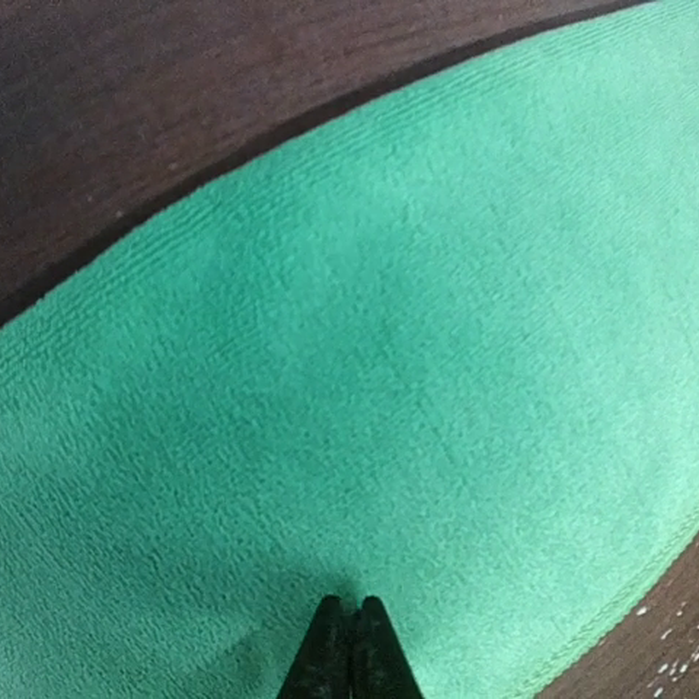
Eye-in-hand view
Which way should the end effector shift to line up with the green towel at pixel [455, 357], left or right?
Right.
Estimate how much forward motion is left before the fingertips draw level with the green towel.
Approx. 0.028 metres.
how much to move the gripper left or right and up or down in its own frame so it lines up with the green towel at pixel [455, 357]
Right by 0.021 metres / up by 0.047 metres.
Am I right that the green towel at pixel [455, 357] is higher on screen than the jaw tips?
Yes.
